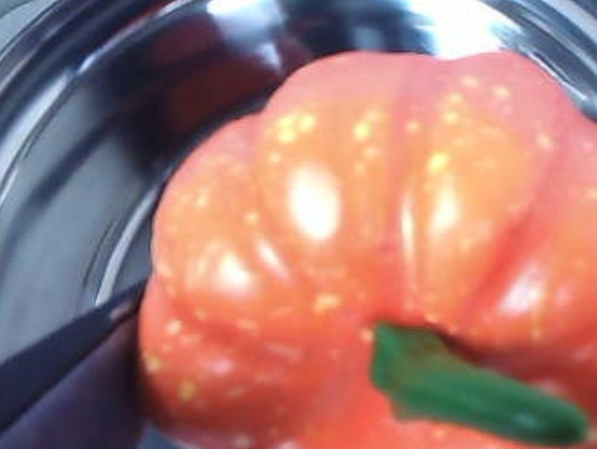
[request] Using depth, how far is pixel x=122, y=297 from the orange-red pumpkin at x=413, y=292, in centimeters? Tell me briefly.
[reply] As the crow flies, pixel x=122, y=297 to the orange-red pumpkin at x=413, y=292 is 5 cm.
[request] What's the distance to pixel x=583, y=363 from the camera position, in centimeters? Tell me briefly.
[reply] The distance from the camera to pixel x=583, y=363 is 10 cm.
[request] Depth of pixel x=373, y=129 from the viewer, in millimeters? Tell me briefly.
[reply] Pixel x=373, y=129 is at a depth of 108 mm.
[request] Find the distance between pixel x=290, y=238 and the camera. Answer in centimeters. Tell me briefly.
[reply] The camera is separated from pixel x=290, y=238 by 10 cm.
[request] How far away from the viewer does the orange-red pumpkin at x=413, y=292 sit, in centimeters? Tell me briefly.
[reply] From the lens, the orange-red pumpkin at x=413, y=292 is about 10 cm away.
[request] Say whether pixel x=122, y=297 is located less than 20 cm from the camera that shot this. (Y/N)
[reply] Y
